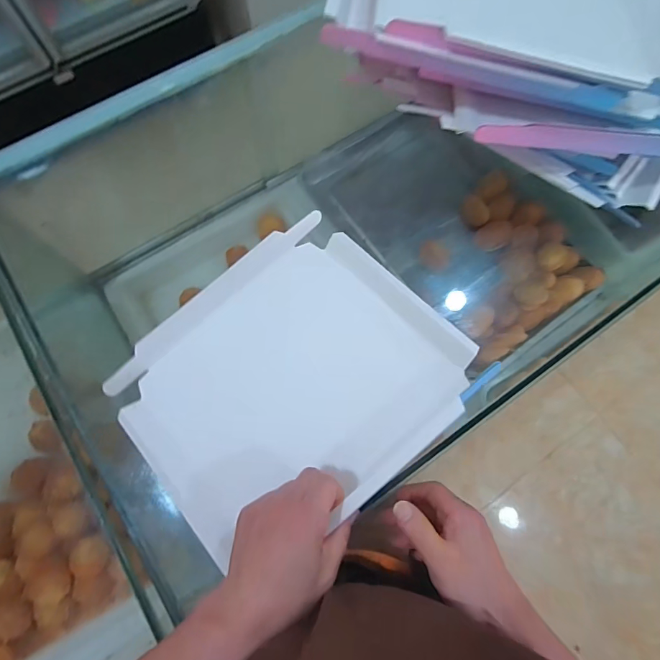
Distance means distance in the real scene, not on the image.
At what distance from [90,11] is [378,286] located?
1721 millimetres

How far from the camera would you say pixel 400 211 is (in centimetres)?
96.6

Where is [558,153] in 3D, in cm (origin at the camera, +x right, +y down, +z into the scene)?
(29.3, -22.6, 53.6)

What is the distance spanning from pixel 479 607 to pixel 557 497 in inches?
50.18

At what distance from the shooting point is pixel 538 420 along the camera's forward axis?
1.484 metres

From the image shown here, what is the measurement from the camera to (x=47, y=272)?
0.760m

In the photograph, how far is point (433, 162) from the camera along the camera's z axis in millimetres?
967

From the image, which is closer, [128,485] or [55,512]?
[128,485]

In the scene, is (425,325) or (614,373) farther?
(614,373)

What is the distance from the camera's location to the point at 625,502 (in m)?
1.399

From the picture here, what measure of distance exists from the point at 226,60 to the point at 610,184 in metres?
0.583

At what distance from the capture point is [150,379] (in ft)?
1.537

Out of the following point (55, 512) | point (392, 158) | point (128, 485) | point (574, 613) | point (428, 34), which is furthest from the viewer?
point (574, 613)

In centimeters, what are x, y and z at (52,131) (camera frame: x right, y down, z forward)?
(-39.0, -28.0, 59.1)

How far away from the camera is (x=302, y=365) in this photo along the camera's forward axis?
489 millimetres

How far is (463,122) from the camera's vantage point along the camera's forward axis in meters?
0.500

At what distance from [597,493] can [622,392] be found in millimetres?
377

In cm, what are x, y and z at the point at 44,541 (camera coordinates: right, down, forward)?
(-42.3, 31.3, 62.2)

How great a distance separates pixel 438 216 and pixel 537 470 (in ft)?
3.219

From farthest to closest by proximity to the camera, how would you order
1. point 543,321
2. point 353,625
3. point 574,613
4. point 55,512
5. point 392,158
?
1. point 574,613
2. point 392,158
3. point 543,321
4. point 55,512
5. point 353,625

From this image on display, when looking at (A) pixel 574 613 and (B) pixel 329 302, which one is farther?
(A) pixel 574 613

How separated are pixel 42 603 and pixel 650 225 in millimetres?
1220

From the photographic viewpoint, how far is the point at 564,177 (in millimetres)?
526
